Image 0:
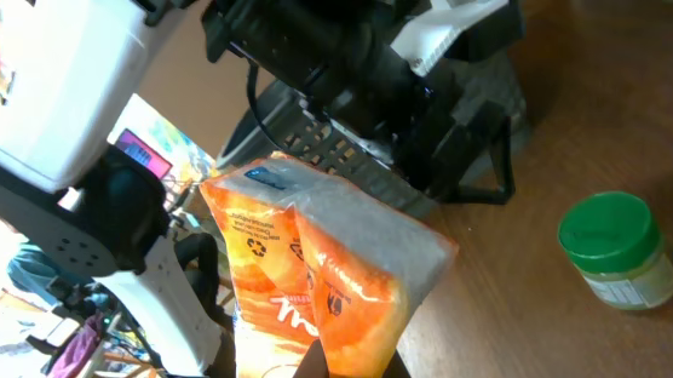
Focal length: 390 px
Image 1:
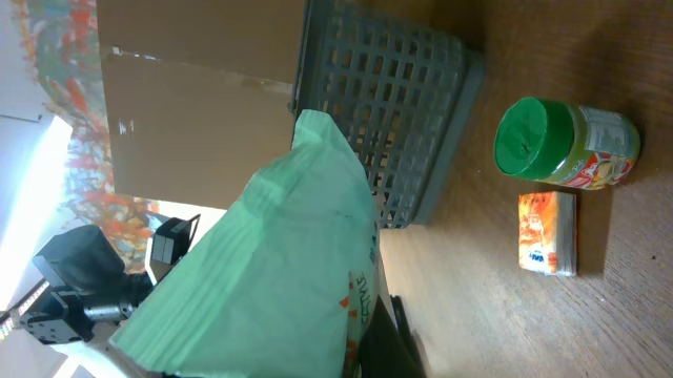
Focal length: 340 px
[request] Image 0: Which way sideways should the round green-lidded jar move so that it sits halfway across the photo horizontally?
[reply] left
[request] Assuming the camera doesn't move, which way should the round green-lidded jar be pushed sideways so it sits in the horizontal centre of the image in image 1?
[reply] left
